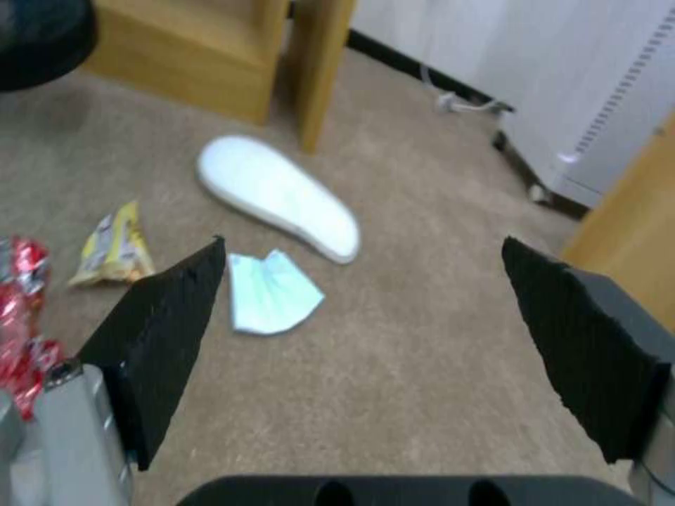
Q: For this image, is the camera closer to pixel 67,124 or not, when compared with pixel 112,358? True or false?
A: False.
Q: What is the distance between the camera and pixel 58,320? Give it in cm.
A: It's 33.4 cm away.
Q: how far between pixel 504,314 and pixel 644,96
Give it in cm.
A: It comes to 72.2 cm.
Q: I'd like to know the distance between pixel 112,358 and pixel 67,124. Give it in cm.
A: Close to 56.3 cm.
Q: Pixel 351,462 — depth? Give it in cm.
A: Roughly 36.7 cm.
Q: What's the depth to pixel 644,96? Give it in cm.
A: Around 93.4 cm.
